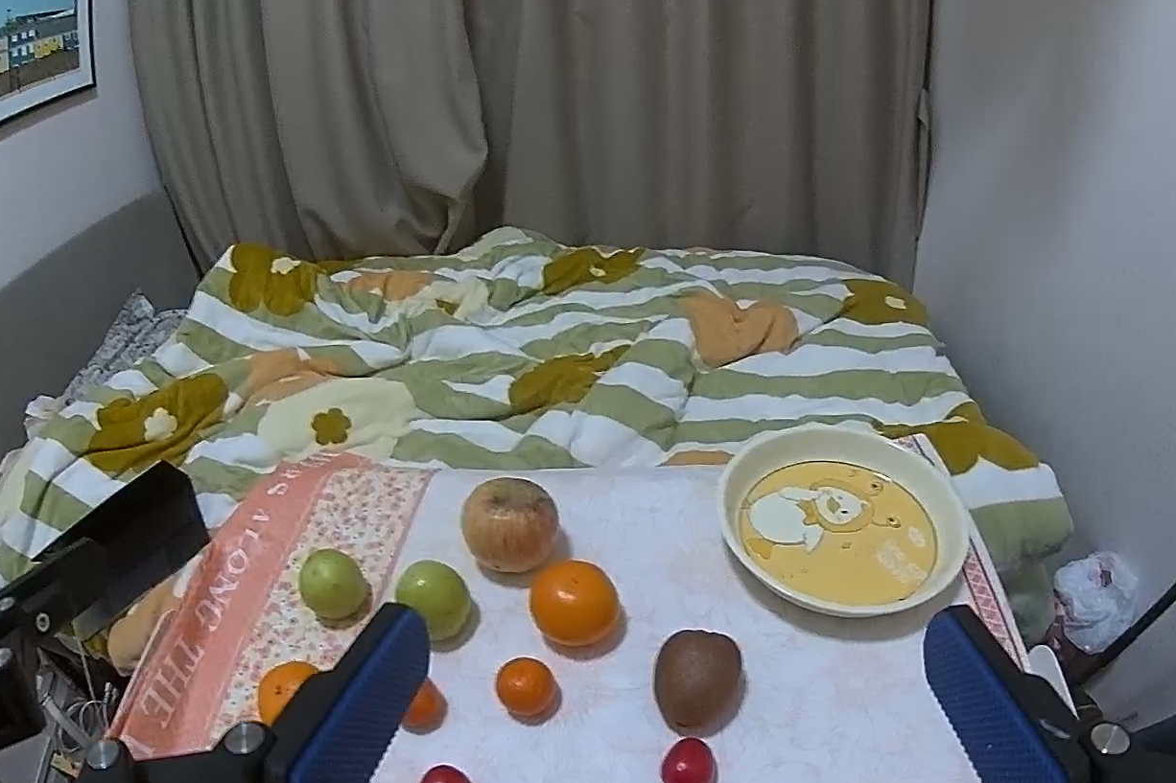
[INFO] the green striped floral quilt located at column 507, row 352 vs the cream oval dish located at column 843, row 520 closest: the cream oval dish
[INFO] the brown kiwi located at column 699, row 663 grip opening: 5.1 cm
